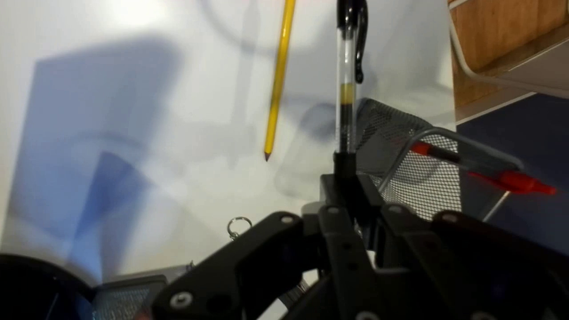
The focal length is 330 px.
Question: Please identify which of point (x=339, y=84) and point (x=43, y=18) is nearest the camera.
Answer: Point (x=339, y=84)

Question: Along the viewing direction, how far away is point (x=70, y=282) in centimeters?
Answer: About 32.3 cm

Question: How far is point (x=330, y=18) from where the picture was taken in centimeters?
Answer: About 25.9 cm

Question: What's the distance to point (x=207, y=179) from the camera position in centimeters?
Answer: About 30.9 cm

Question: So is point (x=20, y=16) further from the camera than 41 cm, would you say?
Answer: No

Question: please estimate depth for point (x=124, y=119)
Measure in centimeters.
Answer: About 27.2 cm

